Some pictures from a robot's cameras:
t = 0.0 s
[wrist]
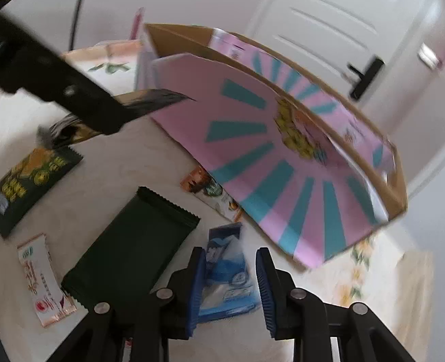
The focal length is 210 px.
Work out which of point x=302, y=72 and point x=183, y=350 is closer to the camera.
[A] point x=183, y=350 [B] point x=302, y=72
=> A
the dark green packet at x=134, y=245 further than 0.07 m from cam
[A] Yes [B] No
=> A
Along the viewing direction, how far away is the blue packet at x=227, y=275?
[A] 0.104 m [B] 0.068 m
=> A
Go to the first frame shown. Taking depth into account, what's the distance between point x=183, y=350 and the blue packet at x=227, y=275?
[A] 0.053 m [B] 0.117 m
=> A
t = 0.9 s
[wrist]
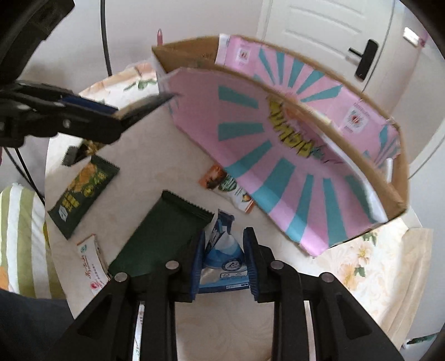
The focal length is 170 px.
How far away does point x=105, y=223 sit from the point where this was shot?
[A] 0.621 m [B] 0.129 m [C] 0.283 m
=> B
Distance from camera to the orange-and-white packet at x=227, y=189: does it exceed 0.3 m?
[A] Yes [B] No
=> B
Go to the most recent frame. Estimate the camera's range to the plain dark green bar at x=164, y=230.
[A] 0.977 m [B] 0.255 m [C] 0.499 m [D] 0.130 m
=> D
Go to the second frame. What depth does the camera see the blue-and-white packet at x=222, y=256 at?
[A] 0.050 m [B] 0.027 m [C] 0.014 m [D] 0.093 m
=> D
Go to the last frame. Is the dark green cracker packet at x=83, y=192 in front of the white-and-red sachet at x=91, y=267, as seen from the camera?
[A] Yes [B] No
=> B
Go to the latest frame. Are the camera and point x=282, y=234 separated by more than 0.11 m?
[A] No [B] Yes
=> B
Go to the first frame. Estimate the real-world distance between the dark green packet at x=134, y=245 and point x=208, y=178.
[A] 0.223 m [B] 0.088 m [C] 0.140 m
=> B
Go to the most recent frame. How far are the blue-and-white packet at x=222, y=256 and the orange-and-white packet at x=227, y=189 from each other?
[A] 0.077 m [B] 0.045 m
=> A
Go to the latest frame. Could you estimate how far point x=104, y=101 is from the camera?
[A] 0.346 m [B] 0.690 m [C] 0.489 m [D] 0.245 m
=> D
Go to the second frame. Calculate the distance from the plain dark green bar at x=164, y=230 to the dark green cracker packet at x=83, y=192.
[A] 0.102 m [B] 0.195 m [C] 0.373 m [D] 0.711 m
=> A
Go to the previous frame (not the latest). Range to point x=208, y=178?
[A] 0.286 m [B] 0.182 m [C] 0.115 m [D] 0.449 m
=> B
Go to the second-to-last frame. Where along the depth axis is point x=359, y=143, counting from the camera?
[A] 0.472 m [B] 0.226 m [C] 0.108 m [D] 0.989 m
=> B
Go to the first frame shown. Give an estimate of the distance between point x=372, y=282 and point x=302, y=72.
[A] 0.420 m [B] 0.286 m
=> B
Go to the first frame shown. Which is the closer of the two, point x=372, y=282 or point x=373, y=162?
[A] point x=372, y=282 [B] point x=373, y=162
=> A
